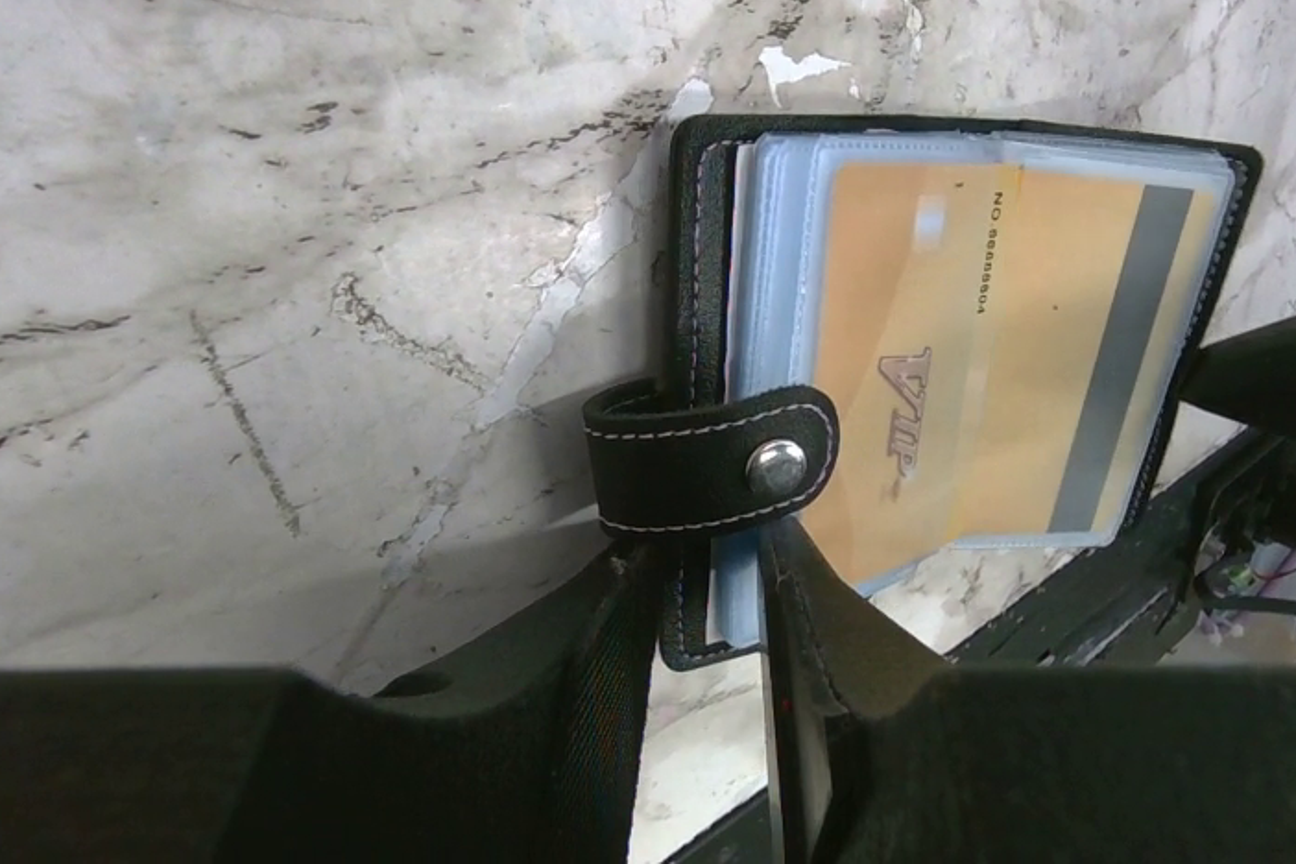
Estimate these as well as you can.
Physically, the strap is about 0.042 meters in length.
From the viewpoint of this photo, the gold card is 0.164 meters away.
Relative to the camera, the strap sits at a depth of 0.127 meters.
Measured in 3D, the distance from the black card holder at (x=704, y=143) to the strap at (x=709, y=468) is 0.049 meters.
